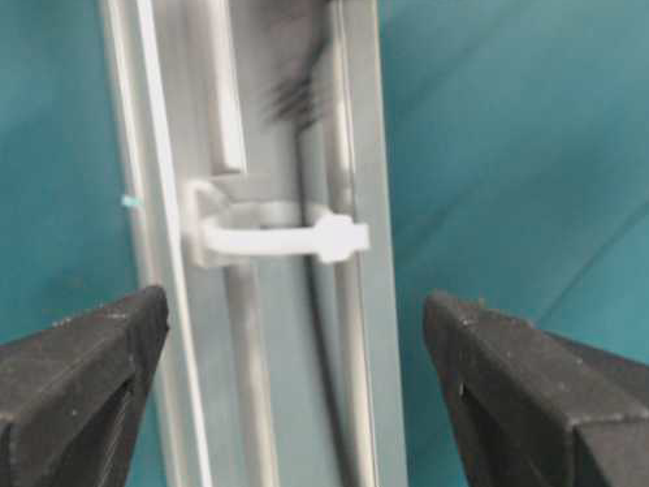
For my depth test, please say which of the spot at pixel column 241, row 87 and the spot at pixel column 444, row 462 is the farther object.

the spot at pixel column 444, row 462

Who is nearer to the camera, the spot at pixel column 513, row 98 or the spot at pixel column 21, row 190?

the spot at pixel column 21, row 190

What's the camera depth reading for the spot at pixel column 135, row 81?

19.0 cm

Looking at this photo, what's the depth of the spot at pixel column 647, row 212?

31.4 cm

